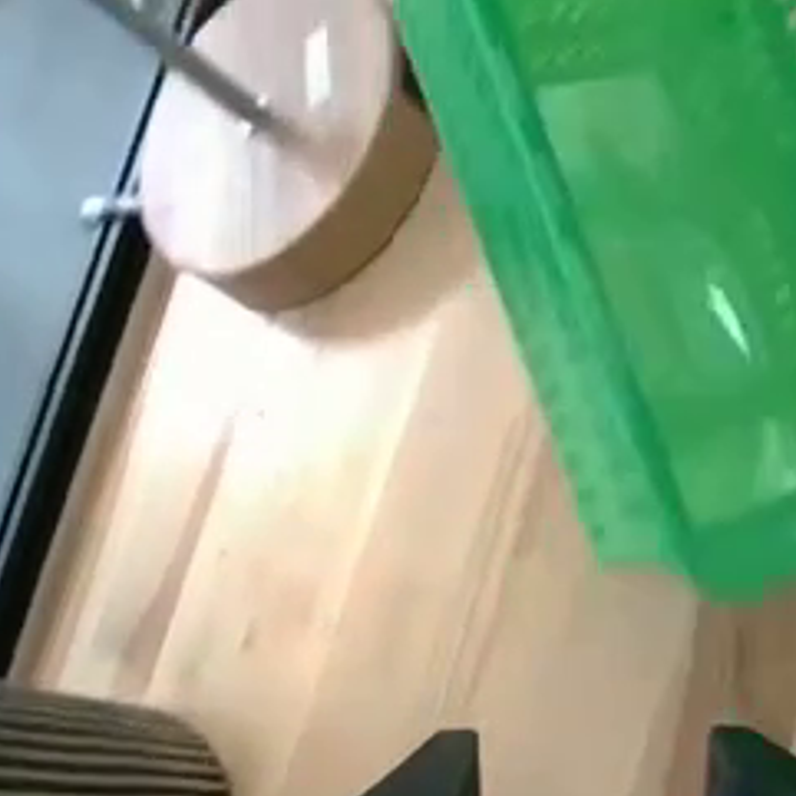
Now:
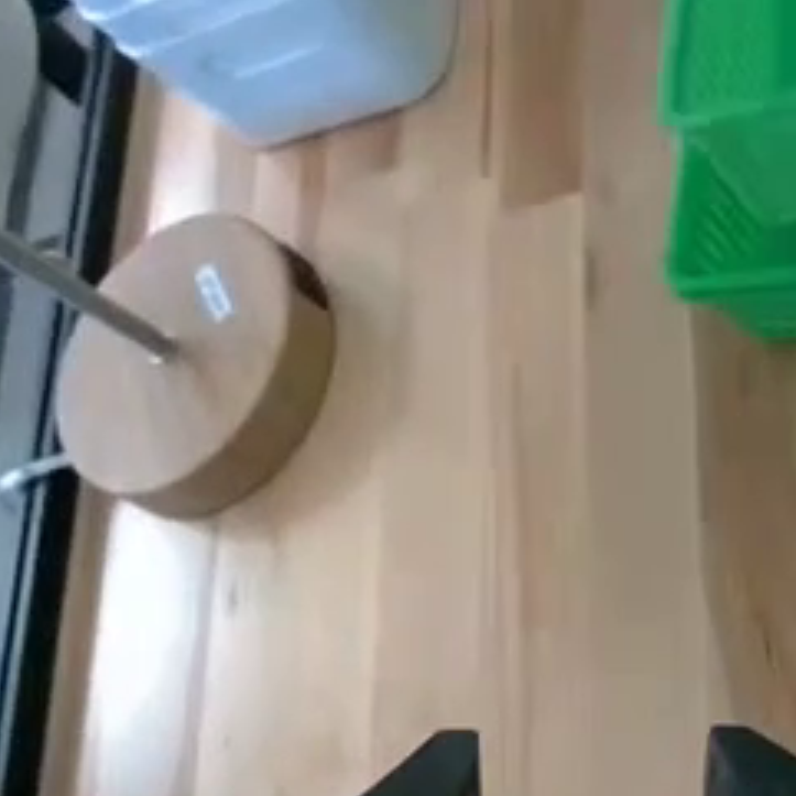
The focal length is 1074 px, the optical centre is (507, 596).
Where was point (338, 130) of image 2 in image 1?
out of view
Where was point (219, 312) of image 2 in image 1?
[317, 90]
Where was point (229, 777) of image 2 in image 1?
[214, 587]
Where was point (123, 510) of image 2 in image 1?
[187, 276]
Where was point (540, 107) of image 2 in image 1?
out of view
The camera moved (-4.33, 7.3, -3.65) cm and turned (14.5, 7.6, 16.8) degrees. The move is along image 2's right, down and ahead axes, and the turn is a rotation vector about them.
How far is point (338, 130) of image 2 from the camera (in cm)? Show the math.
Same point in image 1: out of view, so can't triangulate
Depth by eye ≈ 52.4 cm
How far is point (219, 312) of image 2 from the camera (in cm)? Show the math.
Same point in image 1: (317, 90)
Lens distortion: small
With the camera's turn undone = (317, 90) rotated by (-14.5, -7.6, -16.8) degrees = (90, 468)
Disparity in y = 468 − 312 = 156 px
Pixels from centre = 468 − 596 = -128 px
Depth = (focal length × move down − pixels from centre × move ahead) / disparity = (1074 × 7.3 − (-128) × (-3.65)) / 156 = (7840.2 − 467.2) / 156 = 7373 / 156 = 47.3 cm
